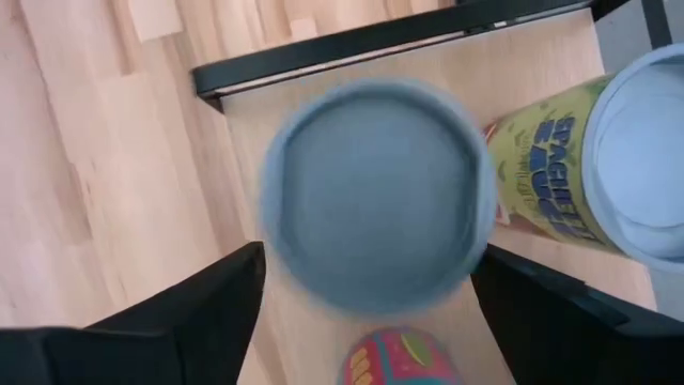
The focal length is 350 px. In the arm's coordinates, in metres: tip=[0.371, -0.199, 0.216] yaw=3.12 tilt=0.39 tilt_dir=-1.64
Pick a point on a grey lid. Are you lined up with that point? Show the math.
Grey lid: pixel (378, 194)
Spot straight below the gripper: (373, 253)
Offset right in the image ≈ 0.001 m
Offset up in the image ≈ 0.018 m
Image right, in the arm's axes = (cos(yaw), sin(yaw)) = (cos(3.12), sin(3.12)) = (-1.000, 0.022)
Image up, in the arm's axes = (-sin(yaw), cos(yaw)) = (-0.022, -1.000)
Move = offset right × image right + offset up × image up = 0.001 × (-1.000, 0.022) + 0.018 × (-0.022, -1.000) = (-0.001, -0.018) m
Goal = tip + move = (0.371, -0.199) + (-0.001, -0.018) = (0.370, -0.217) m
Length of the move = √((-0.001)² + (-0.018)²) = 0.018 m
Lined up (within 0.02 m)? 0.018 < 0.02, so yes
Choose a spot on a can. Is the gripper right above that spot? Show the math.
Can: pixel (585, 151)
Spot straight below the gripper: (373, 253)
Offset right in the image ≈ 0.058 m
Offset up in the image ≈ 0.030 m
Image right, in the arm's axes = (cos(yaw), sin(yaw)) = (cos(3.12), sin(3.12)) = (-1.000, 0.022)
Image up, in the arm's axes = (-sin(yaw), cos(yaw)) = (-0.022, -1.000)
Move = offset right × image right + offset up × image up = 0.058 × (-1.000, 0.022) + 0.030 × (-0.022, -1.000) = (-0.059, -0.029) m
Goal = tip + move = (0.371, -0.199) + (-0.059, -0.029) = (0.312, -0.228) m
Length of the move = √((-0.059)² + (-0.029)²) = 0.066 m
Lined up (within 0.02 m)? 0.066 ≥ 0.02, so no
